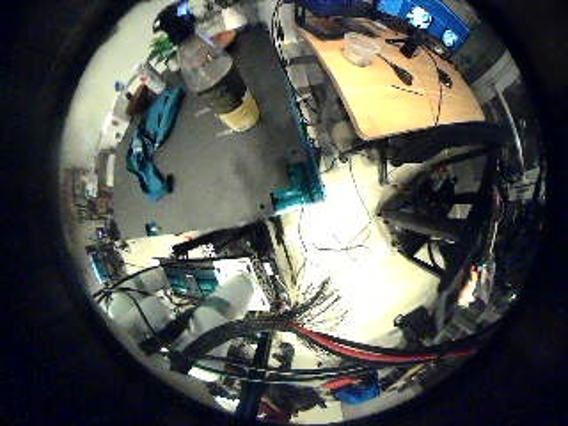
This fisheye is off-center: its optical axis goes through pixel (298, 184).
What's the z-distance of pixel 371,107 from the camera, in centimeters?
31.0 cm
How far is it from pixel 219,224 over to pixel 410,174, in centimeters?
151.3 cm
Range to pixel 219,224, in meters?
0.259 m
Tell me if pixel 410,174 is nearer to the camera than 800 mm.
nope
